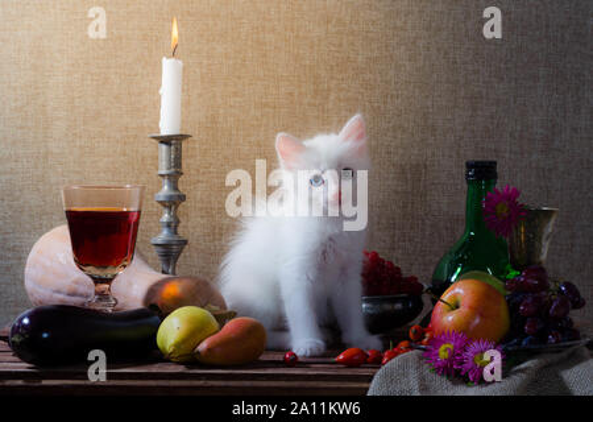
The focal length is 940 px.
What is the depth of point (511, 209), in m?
0.897
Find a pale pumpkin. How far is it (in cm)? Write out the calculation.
Position in the image: (125, 286)
Endpoints: (25, 265), (225, 305)
Span in the image = √((225 - 25)² + (305 - 265)²) = 204 px
Physical span ≈ 20.5 cm
Depth = focal length × physical span / span in the image = 940 × 20.5 / 204 = 94.5 cm
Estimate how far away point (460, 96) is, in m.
1.082
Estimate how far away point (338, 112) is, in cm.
108.1
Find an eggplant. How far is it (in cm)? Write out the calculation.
Position in the image: (82, 334)
Endpoints: (9, 336), (157, 330)
Span in the image = √((157 - 9)² + (336 - 330)²) = 148 px
Physical span ≈ 12.5 cm
Depth = focal length × physical span / span in the image = 940 × 12.5 / 148 = 79.4 cm
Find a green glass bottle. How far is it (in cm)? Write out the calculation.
Position in the image: (475, 234)
Endpoints: (439, 296), (489, 161)
Span in the image = √((489 - 439)² + (296 - 161)²) = 144 px
Physical span ≈ 14.5 cm
Depth = focal length × physical span / span in the image = 940 × 14.5 / 144 = 94.7 cm
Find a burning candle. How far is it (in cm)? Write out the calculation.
Position in the image: (171, 89)
Endpoints: (169, 133), (174, 17)
Span in the image = √((174 - 169)² + (133 - 17)²) = 116 px
Physical span ≈ 11.8 cm
Depth = focal length × physical span / span in the image = 940 × 11.8 / 116 = 95.6 cm
